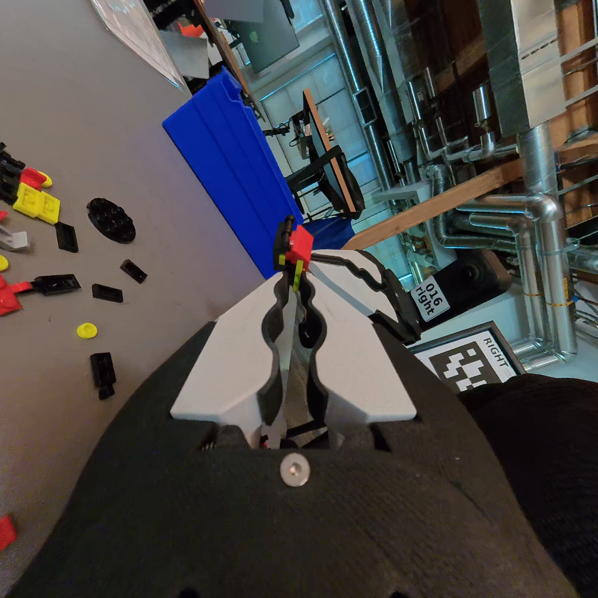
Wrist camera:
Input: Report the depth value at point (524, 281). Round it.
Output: The camera is 250 centimeters from point (524, 281).
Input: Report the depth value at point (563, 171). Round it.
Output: The camera is 237 centimeters from point (563, 171).
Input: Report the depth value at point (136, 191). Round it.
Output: The camera is 21 centimeters from point (136, 191).
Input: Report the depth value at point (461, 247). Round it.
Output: The camera is 348 centimeters from point (461, 247).
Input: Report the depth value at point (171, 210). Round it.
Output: The camera is 25 centimeters from point (171, 210).
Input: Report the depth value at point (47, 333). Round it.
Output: The camera is 11 centimeters from point (47, 333).
